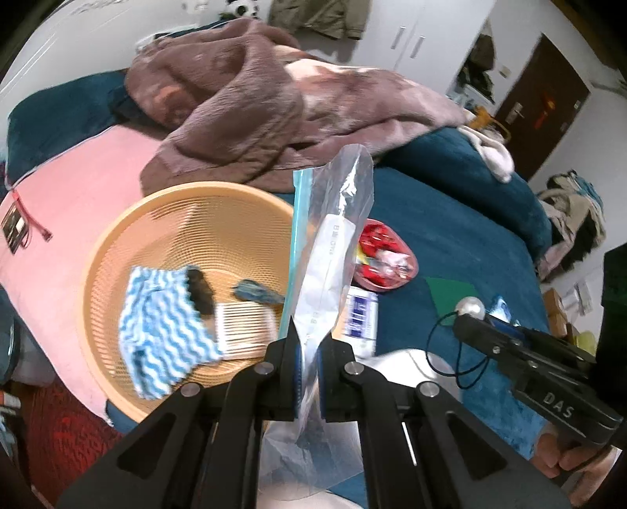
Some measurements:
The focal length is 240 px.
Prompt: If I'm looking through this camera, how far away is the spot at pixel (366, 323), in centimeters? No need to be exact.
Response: 30

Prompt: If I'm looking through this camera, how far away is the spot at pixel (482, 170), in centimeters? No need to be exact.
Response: 59

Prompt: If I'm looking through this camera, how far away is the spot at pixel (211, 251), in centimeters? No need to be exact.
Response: 31

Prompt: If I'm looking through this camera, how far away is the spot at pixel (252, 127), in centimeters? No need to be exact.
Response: 35

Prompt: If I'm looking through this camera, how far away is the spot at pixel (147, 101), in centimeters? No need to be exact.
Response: 38

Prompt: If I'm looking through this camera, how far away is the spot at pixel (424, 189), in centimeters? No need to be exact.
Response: 62

